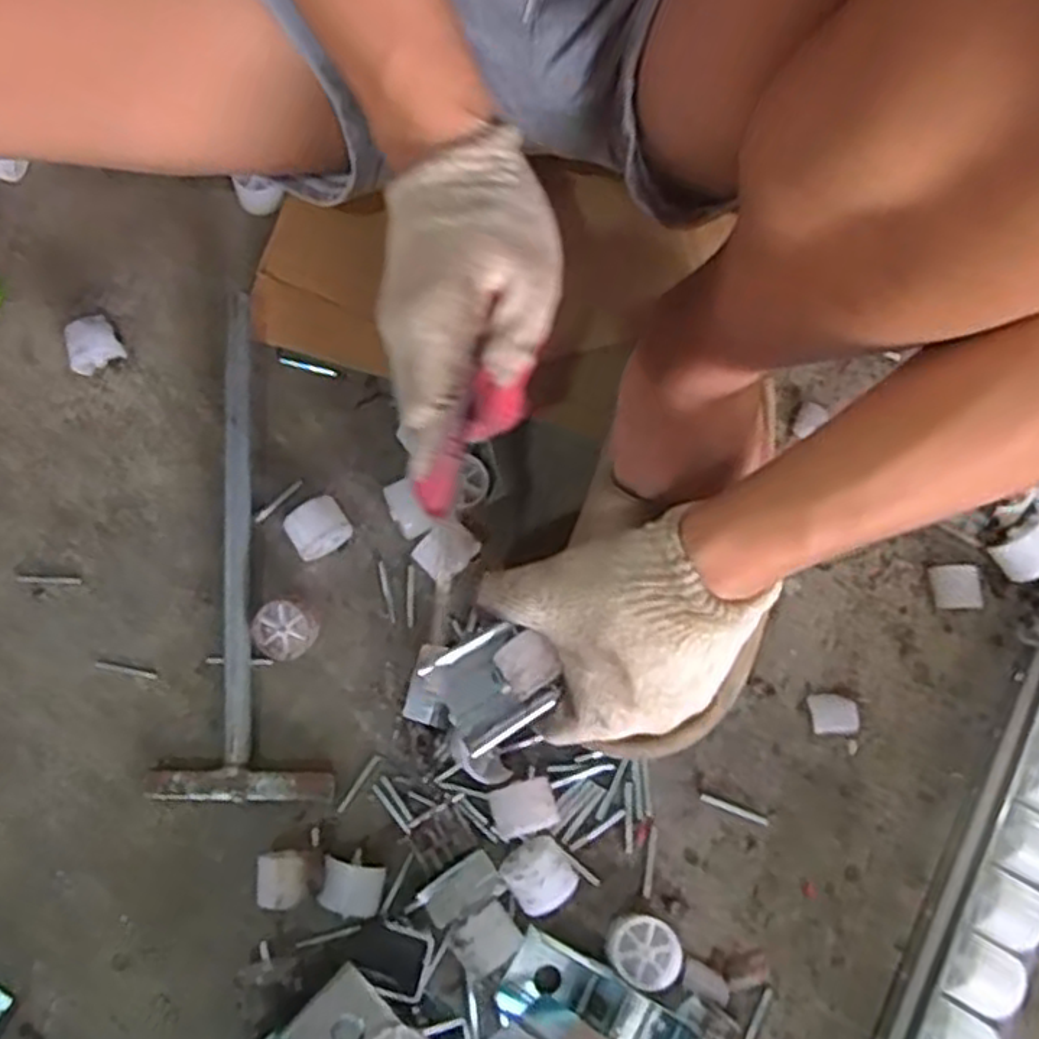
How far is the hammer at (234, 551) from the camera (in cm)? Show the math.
Opposite edges: (243, 295), (234, 803)
Real span across the line of sight ≈ 30.1 cm
Span in the image = sqrt((243 - 234)^2 + (803 - 295)^2) = 508 px
Focal length ≈ 890 px
Distance from the camera = focal length * real span / span in the image = 890 * 30.1 / 508 = 52.7 cm
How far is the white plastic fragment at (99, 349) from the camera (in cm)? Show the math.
Opposite edges: (68, 365), (122, 340)
Real span across the line of sight ≈ 3.8 cm
Span in the image = sqrt((122 - 68)^2 + (365 - 340)^2) = 60 px
Distance from the camera = focal length * real span / span in the image = 890 * 3.8 / 60 = 56.4 cm
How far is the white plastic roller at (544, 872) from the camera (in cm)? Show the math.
Opposite edges: (519, 844), (562, 907)
Real span across the line of sight ≈ 4.1 cm
Span in the image = sqrt((562 - 519)^2 + (907 - 844)^2) = 76 px
Distance from the camera = focal length * real span / span in the image = 890 * 4.1 / 76 = 48.0 cm
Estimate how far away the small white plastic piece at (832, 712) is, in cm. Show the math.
Opposite edges: (807, 713), (860, 713)
Real span across the line of sight ≈ 3.1 cm
Span in the image = 860 - 807 = 53 px
Distance from the camera = focal length * real span / span in the image = 890 * 3.1 / 53 = 52.1 cm
